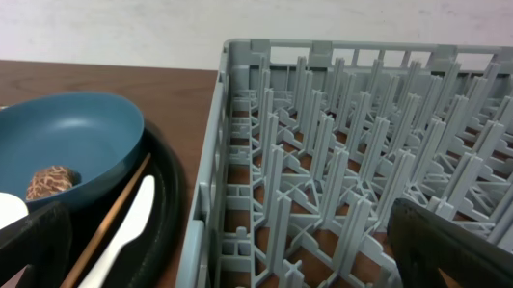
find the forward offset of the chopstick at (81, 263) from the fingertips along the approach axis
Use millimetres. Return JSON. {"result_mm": 109}
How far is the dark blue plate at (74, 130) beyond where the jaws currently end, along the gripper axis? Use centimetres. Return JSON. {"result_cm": 29.1}
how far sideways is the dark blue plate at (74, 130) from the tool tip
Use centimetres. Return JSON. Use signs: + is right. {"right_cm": -20.6}
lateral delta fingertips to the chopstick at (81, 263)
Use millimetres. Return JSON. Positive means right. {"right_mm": -123}
